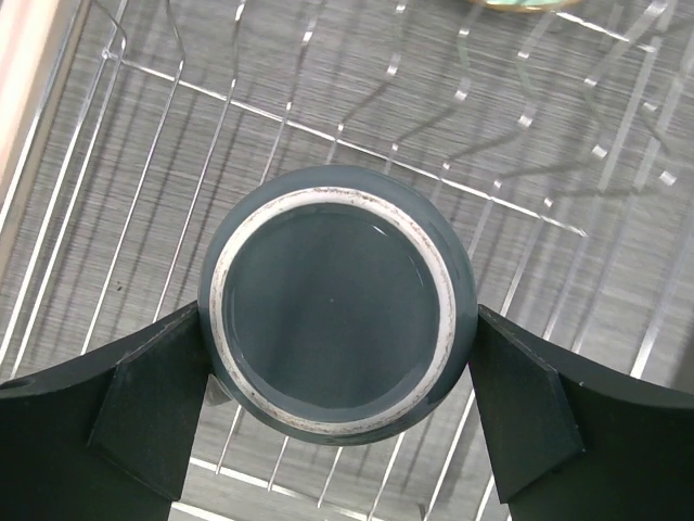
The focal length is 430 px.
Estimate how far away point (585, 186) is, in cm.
25.9
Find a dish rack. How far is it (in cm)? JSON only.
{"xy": [540, 125], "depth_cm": 25.6}
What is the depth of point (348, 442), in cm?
12.1
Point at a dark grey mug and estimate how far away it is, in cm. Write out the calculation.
Location: (338, 301)
Opposite edges: (315, 167), (361, 443)
Span in the image = sqrt((361 - 315)^2 + (443 - 167)^2) = 280 px
Physical span: about 7.9 cm
Depth = focal length * physical span / span in the image = 430 * 7.9 / 280 = 12.1 cm
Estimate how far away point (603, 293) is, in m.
0.262
